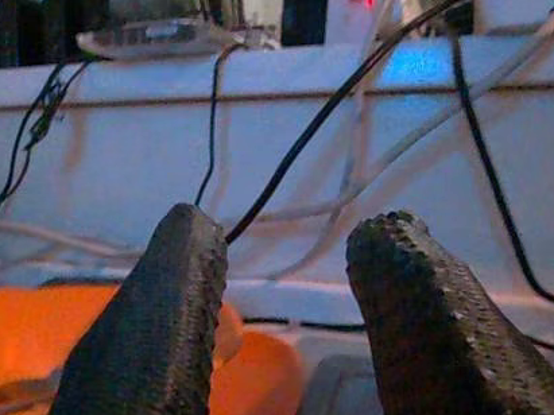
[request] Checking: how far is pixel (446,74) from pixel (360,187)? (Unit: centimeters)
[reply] 10.3 cm
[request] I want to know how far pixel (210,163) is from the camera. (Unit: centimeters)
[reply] 46.2 cm
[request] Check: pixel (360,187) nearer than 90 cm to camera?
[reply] Yes
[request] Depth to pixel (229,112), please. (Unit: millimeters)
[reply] 460 mm
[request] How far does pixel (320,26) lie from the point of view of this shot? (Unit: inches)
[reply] 19.4 in
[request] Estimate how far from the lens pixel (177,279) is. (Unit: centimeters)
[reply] 7.7 cm
